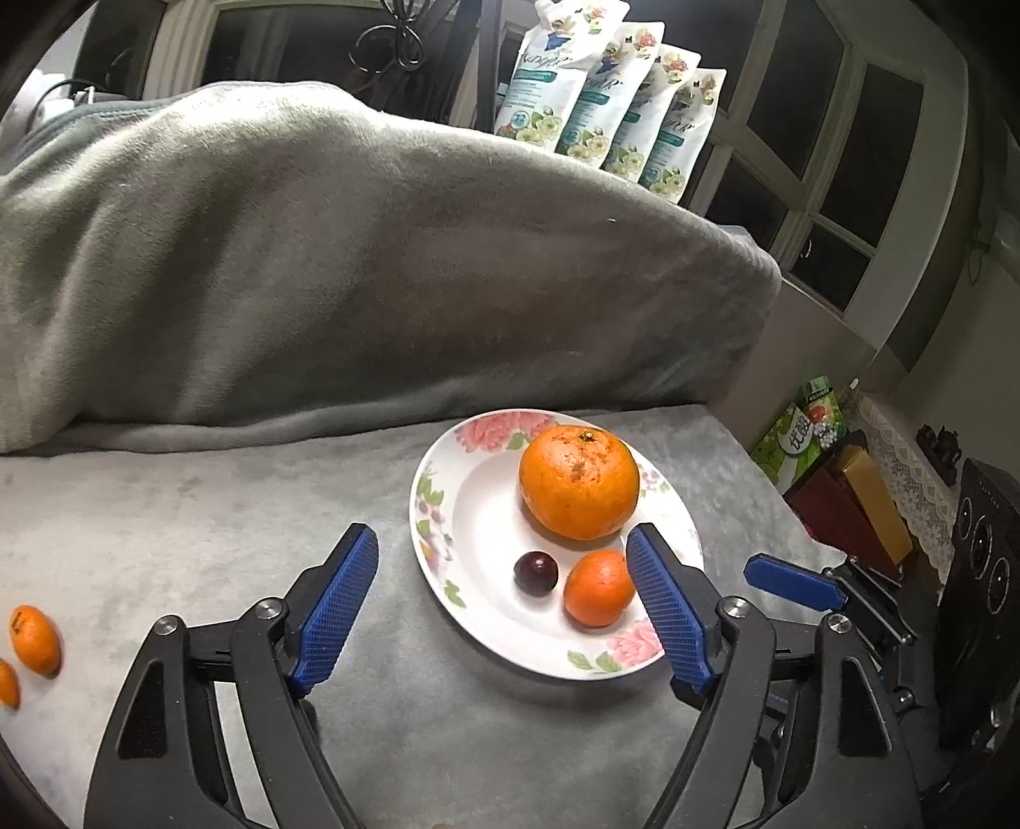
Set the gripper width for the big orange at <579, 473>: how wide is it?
Edge to edge, the big orange at <579, 473> spans 6.8 cm.
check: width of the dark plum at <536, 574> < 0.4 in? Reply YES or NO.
NO
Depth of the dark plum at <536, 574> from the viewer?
Looking through the camera, the dark plum at <536, 574> is about 18.7 cm away.
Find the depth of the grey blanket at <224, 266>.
Measured from the camera, the grey blanket at <224, 266> is 15.3 cm away.
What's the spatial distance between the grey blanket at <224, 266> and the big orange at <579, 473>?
The vector from the grey blanket at <224, 266> to the big orange at <579, 473> has a length of 21.7 cm.
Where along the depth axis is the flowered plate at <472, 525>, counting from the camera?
The flowered plate at <472, 525> is at a depth of 21.3 cm.
